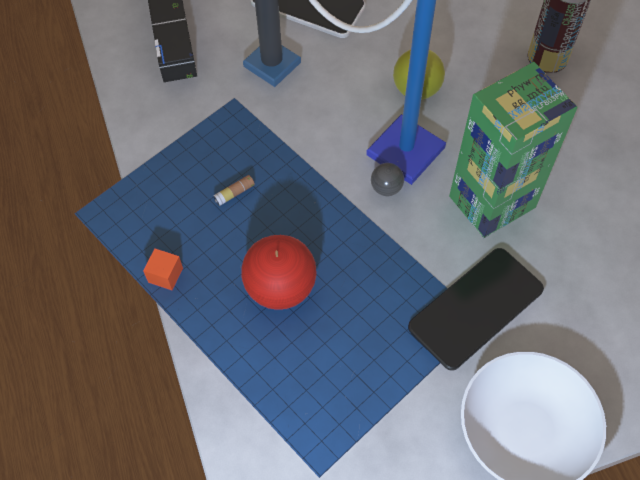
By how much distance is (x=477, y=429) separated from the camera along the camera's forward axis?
0.872 m

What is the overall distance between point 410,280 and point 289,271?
0.154 metres

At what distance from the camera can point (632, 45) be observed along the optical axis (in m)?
1.129

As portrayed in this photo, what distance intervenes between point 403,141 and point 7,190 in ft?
4.627

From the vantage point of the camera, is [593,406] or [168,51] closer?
[593,406]

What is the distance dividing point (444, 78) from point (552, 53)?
138 millimetres

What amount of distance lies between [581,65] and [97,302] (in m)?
1.271

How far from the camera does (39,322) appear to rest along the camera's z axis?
76.83 inches

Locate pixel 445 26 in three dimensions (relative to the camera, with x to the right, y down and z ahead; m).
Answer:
(0.169, -0.288, 1.149)

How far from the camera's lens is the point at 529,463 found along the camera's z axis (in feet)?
2.836

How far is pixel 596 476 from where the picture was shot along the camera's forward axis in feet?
5.815

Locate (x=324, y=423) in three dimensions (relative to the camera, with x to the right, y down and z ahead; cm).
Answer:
(0.5, 19.2, 89.0)

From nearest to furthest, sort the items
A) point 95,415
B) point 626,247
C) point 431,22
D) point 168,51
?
1. point 431,22
2. point 626,247
3. point 168,51
4. point 95,415

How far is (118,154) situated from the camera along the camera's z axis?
1.055 metres

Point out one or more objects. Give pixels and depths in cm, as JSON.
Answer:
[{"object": "phone", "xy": [475, 308], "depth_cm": 94.1}, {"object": "cube", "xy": [163, 269], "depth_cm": 94.4}]

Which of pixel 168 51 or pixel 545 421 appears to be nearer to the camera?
pixel 545 421

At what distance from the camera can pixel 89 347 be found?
75.63 inches

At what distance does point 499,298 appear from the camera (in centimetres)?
94.7
